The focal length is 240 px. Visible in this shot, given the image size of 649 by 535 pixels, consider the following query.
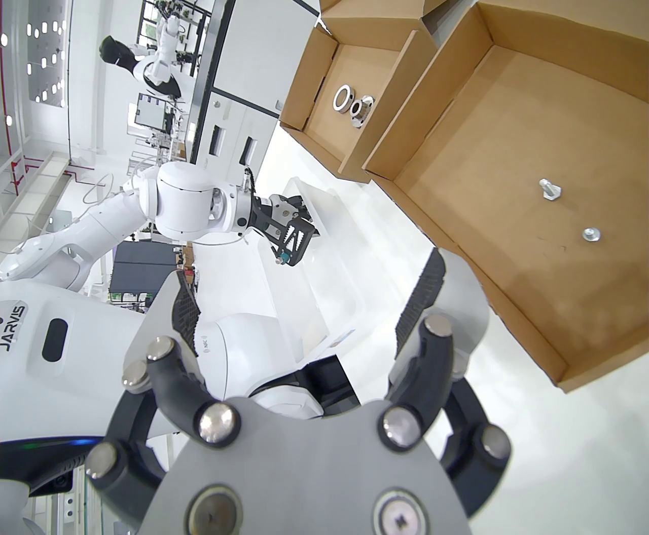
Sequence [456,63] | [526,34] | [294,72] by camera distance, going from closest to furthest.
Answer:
[526,34], [456,63], [294,72]

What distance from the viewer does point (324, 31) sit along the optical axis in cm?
50.0

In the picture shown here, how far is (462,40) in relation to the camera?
25.4 centimetres

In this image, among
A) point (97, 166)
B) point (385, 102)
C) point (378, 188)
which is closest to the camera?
point (385, 102)

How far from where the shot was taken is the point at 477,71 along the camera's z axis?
283 millimetres

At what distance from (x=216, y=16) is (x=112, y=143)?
20.648 ft

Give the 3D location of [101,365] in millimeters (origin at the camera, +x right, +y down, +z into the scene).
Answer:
(-313, 157, 348)

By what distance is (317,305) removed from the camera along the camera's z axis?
0.509 metres

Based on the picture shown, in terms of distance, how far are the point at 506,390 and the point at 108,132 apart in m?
7.259

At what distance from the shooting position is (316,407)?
0.514 metres

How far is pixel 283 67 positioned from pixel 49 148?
716.6cm

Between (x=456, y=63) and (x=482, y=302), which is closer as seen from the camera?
(x=482, y=302)

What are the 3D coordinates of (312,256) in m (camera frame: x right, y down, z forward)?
(-0.003, -0.006, 0.551)

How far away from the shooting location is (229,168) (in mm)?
1031

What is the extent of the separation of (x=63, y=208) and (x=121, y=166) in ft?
4.958

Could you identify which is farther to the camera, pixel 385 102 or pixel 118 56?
pixel 118 56

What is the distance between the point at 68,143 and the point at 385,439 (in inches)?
304.16

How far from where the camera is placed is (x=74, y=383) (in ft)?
1.030

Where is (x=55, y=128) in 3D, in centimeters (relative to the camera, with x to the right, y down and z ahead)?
(-544.0, -278.7, 474.3)

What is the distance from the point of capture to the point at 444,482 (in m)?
0.048

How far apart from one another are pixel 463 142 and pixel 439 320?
31.7 centimetres

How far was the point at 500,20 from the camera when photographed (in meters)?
0.223

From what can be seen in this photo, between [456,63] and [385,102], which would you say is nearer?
[456,63]
